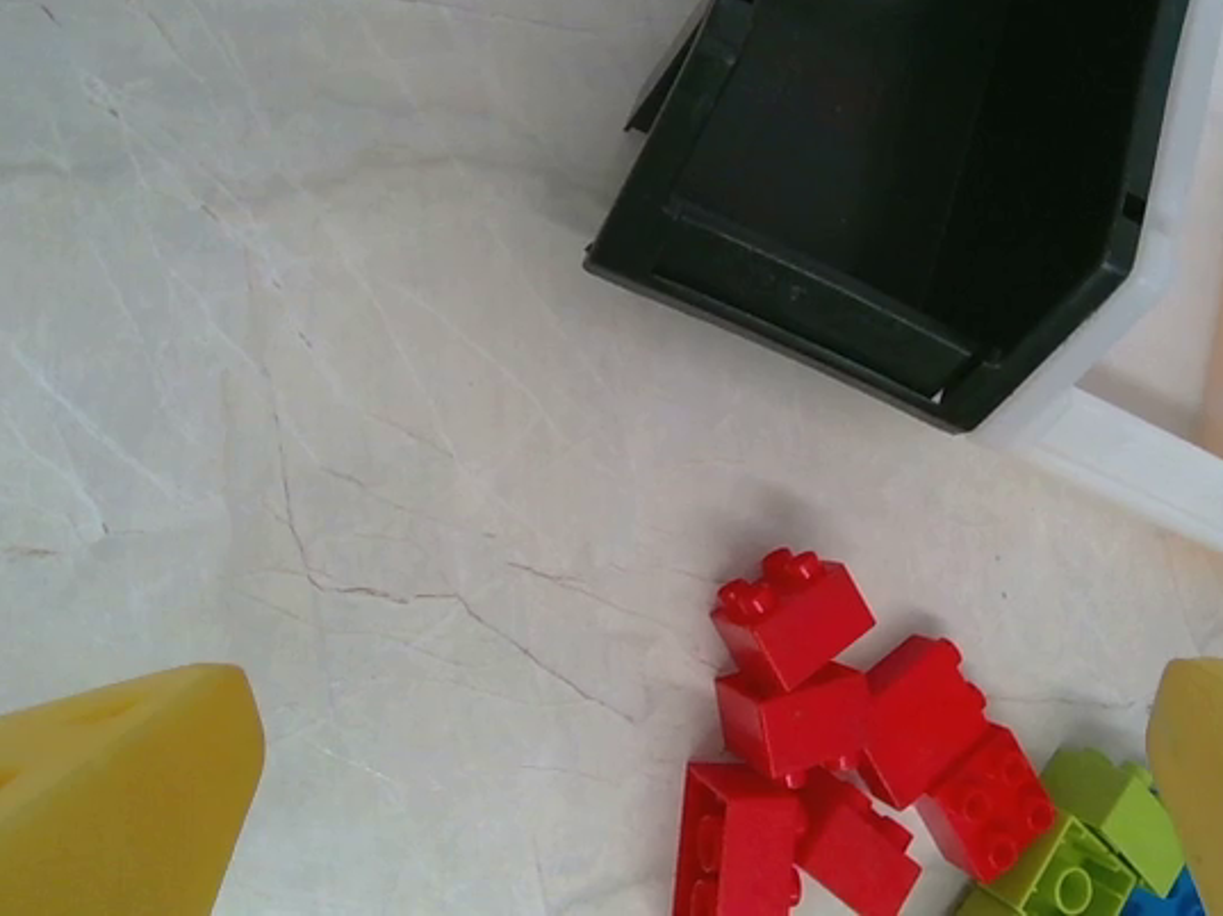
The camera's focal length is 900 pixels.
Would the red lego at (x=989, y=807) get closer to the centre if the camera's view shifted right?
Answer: Yes
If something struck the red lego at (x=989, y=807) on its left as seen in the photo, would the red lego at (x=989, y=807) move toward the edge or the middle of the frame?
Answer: The edge
